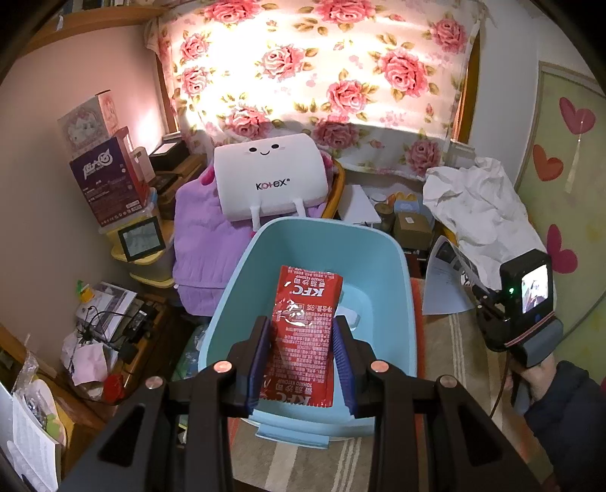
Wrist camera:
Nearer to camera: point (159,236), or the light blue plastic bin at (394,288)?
The light blue plastic bin at (394,288)
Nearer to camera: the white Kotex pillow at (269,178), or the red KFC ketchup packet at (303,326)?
The red KFC ketchup packet
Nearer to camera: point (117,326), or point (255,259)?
Point (255,259)
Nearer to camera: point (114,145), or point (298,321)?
Point (298,321)
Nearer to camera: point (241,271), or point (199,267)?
Point (241,271)
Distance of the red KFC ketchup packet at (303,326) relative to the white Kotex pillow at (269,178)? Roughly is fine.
26 inches
